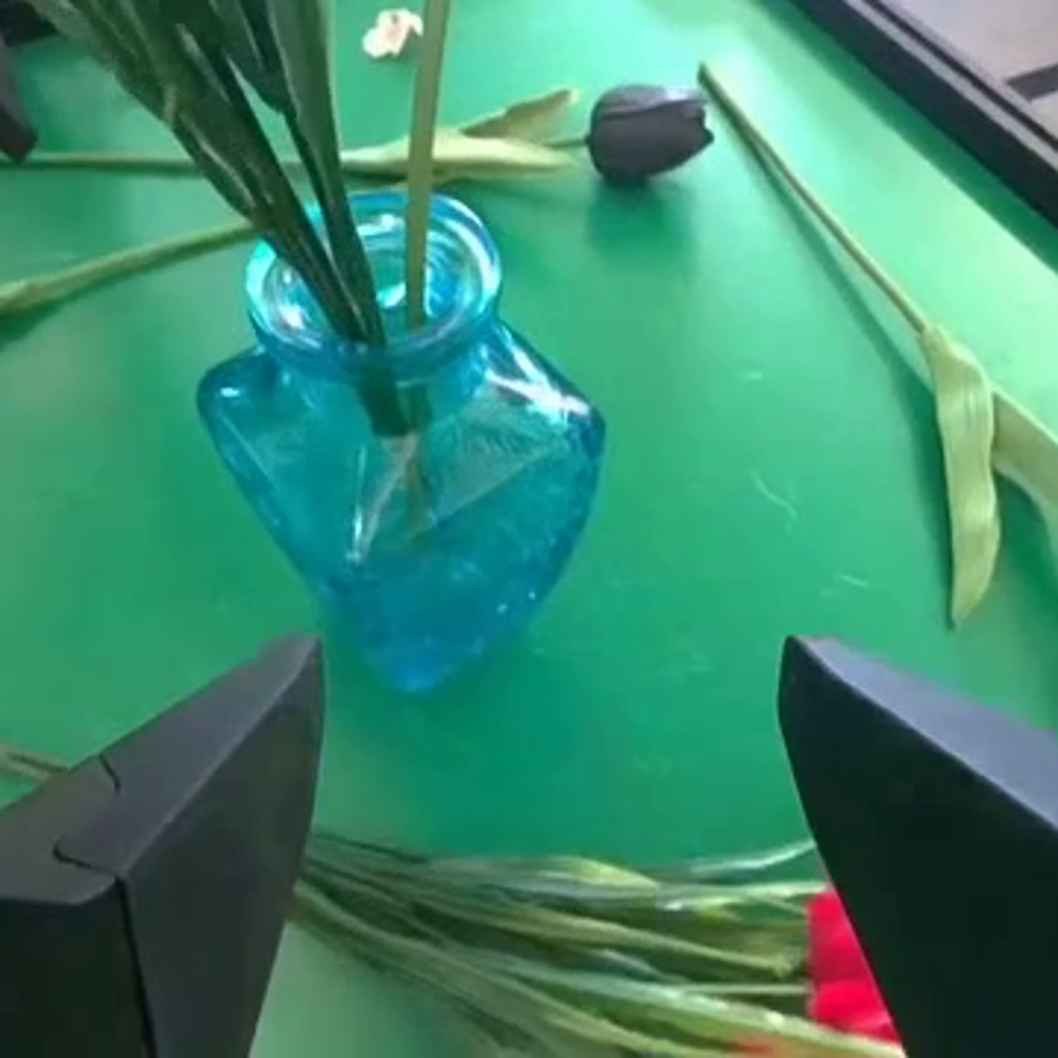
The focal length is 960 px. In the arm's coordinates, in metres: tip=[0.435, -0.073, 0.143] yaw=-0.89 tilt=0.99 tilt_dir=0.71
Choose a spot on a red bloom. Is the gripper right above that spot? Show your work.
Red bloom: pixel (847, 1009)
Where the gripper would land: (562, 939)
Gap right in the picture: about 0.054 m
Gap up in the picture: about -0.018 m
Picture right, in the arm's axes = (cos(yaw), sin(yaw)) = (cos(-0.89), sin(-0.89)) = (0.629, -0.777)
Picture up, in the arm's axes = (-sin(yaw), cos(yaw)) = (0.777, 0.629)
Move = gap right * picture right + gap up * picture up = 0.054 * (0.629, -0.777) + (-0.018) * (0.777, 0.629) = (0.020, -0.053) m
New position = tip + move = (0.435, -0.073) + (0.020, -0.053) = (0.455, -0.126) m
Length of the move = sqrt(0.020^2 + (-0.053)^2) = 0.057 m
Lined up (within 0.02 m)? 0.057 >= 0.02, so no
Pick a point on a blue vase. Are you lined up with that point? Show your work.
Blue vase: pixel (409, 451)
Where the gripper would land: (562, 939)
Gap right in the picture: about -0.027 m
Gap up in the picture: about 0.070 m
Picture right, in the arm's axes = (cos(yaw), sin(yaw)) = (cos(-0.89), sin(-0.89)) = (0.629, -0.777)
Picture up, in the arm's axes = (-sin(yaw), cos(yaw)) = (0.777, 0.629)
Move = gap right * picture right + gap up * picture up = -0.027 * (0.629, -0.777) + 0.070 * (0.777, 0.629) = (0.037, 0.065) m
New position = tip + move = (0.435, -0.073) + (0.037, 0.065) = (0.472, -0.008) m
Length of the move = sqrt(0.037^2 + 0.065^2) = 0.075 m
Lined up (within 0.02 m)? 0.075 >= 0.02, so no
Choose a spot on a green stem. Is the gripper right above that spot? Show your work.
Green stem: pixel (780, 171)
Where the gripper would land: (562, 939)
Gap right in the picture: about 0.100 m
Gap up in the picture: about 0.286 m
Picture right, in the arm's axes = (cos(yaw), sin(yaw)) = (cos(-0.89), sin(-0.89)) = (0.629, -0.777)
Picture up, in the arm's axes = (-sin(yaw), cos(yaw)) = (0.777, 0.629)
Move = gap right * picture right + gap up * picture up = 0.100 * (0.629, -0.777) + 0.286 * (0.777, 0.629) = (0.285, 0.102) m
New position = tip + move = (0.435, -0.073) + (0.285, 0.102) = (0.720, 0.029) m
Length of the move = sqrt(0.285^2 + 0.102^2) = 0.303 m
Lined up (within 0.02 m)? 0.303 >= 0.02, so no
